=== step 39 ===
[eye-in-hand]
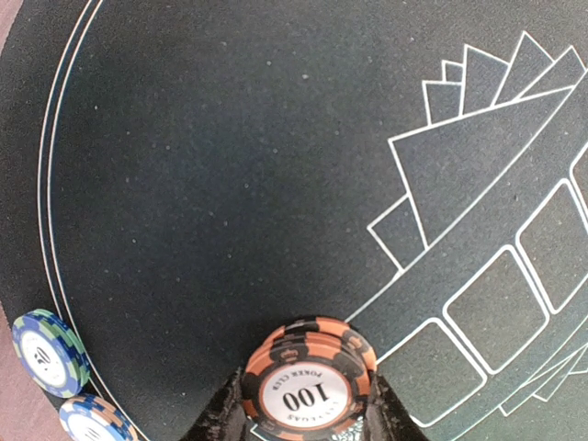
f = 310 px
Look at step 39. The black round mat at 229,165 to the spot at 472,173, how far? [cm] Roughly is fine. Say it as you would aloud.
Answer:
Seven centimetres
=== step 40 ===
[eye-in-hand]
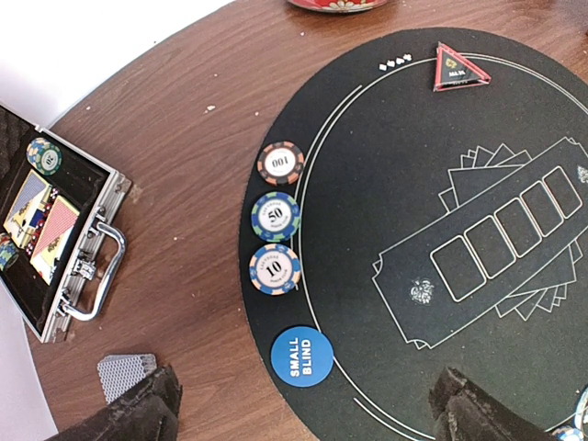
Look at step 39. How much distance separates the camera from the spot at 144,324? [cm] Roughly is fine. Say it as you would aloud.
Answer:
Nine centimetres
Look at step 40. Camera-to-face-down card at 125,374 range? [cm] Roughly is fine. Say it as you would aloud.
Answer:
Twenty-three centimetres
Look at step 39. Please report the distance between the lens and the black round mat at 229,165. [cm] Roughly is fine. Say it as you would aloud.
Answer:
Eight centimetres
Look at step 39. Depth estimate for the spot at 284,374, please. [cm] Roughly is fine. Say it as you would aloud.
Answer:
Eight centimetres
